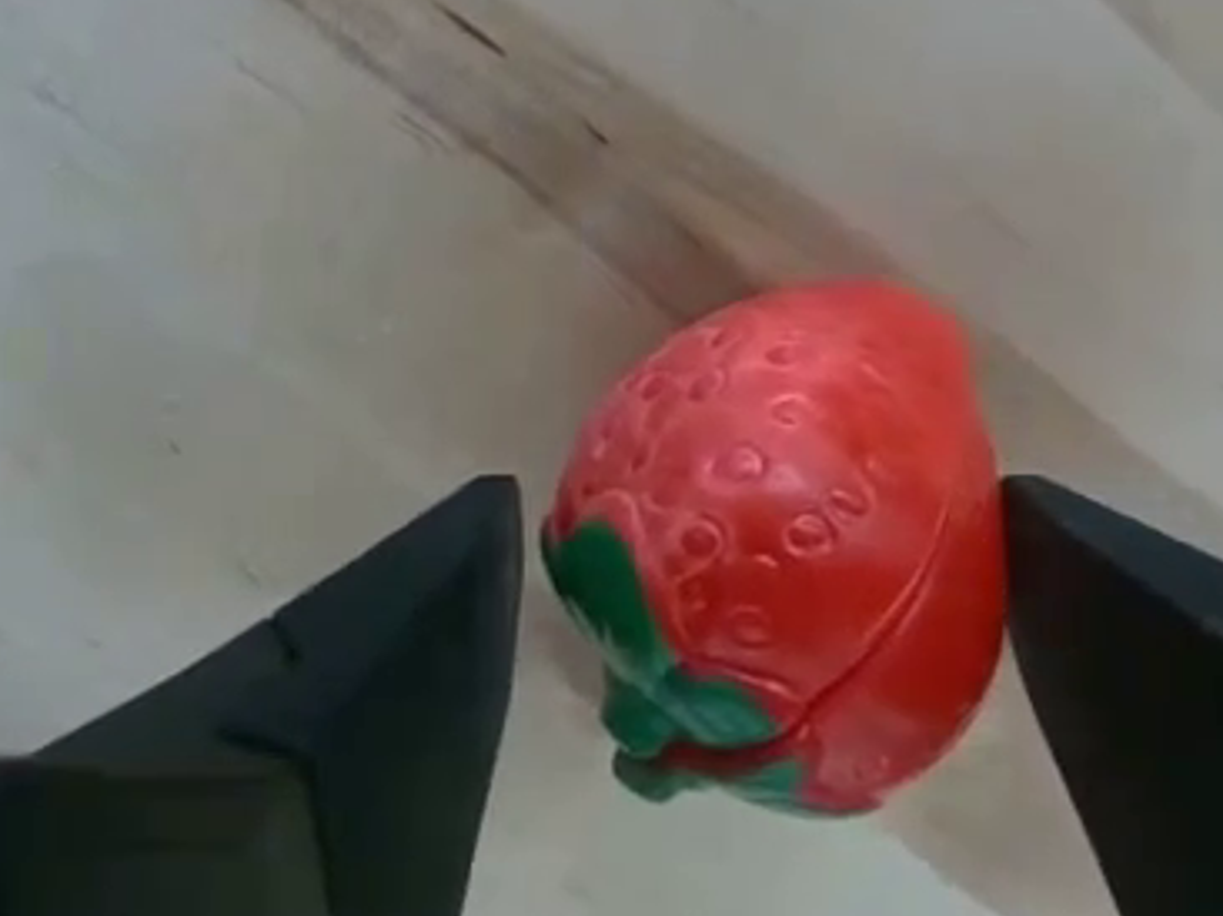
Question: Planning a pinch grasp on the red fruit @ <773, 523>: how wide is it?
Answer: Around 3.9 centimeters, I'd say.

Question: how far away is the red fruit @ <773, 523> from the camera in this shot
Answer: Maybe 8.7 centimeters.

